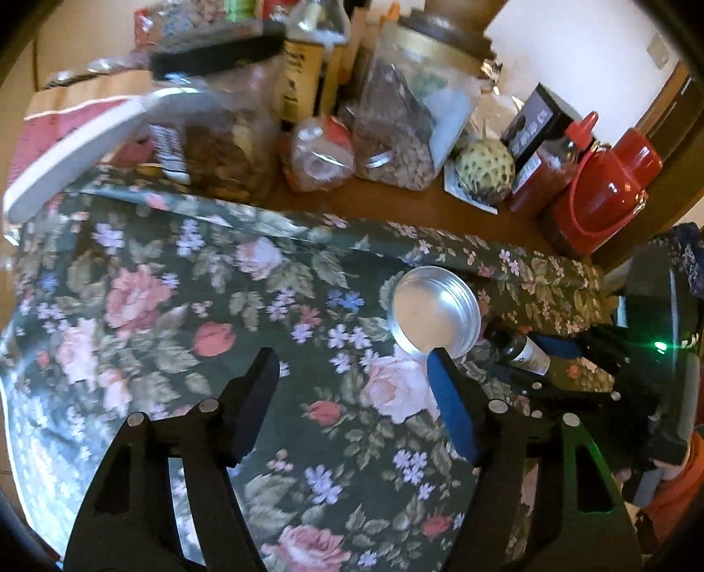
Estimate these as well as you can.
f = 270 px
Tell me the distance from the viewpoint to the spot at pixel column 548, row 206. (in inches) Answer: around 10.8in
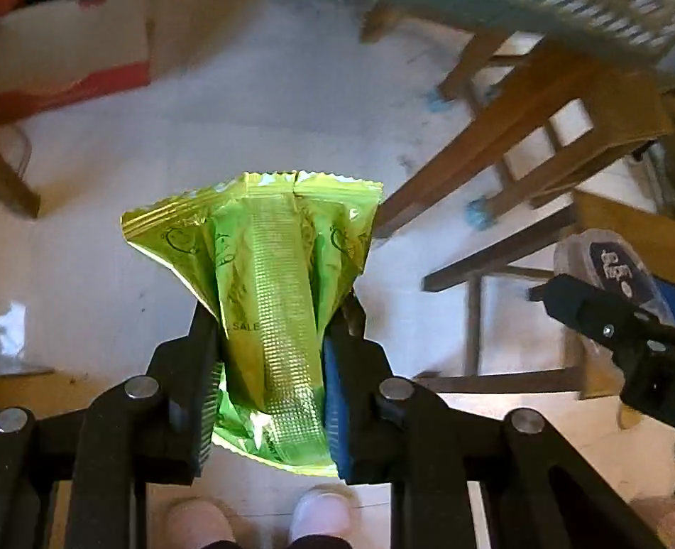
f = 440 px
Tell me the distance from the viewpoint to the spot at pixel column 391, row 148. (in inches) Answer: around 37.6in
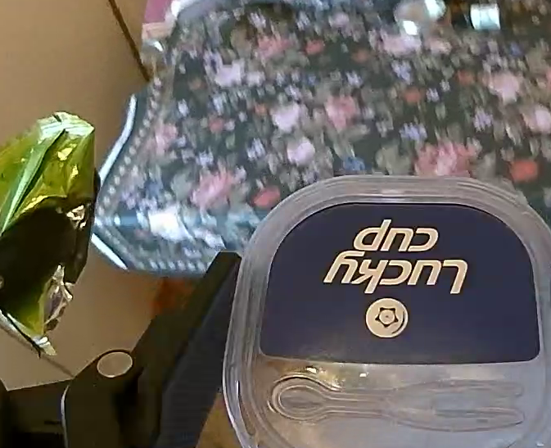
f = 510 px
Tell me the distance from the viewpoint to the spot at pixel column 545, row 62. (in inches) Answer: around 19.1in
